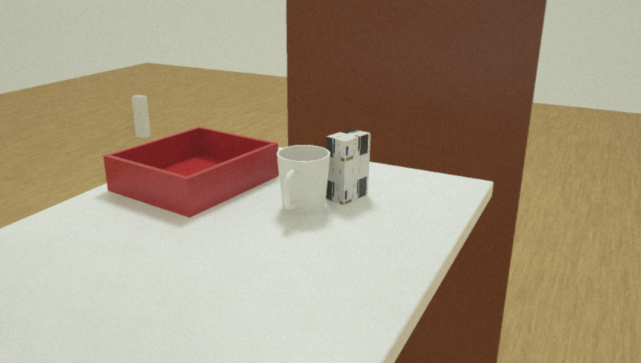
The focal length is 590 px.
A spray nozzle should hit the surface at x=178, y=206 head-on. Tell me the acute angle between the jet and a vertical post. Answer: 90°
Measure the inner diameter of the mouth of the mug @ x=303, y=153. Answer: 7.8 cm
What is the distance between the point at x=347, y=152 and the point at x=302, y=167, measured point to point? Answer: 8.6 cm
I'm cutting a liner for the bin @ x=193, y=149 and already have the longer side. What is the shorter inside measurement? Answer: 18.0 cm
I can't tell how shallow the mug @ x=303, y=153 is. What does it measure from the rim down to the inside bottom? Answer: 8.3 cm
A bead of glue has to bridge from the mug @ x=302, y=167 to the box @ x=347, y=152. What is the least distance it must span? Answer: 0.6 cm
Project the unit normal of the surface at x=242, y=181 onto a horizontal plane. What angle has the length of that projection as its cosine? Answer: 0°
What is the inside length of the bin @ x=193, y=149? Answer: 20.9 cm
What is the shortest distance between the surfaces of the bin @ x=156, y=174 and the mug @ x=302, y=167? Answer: 8.0 cm
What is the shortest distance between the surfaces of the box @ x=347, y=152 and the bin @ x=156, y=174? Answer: 13.1 cm
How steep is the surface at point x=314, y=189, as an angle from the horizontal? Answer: 85°
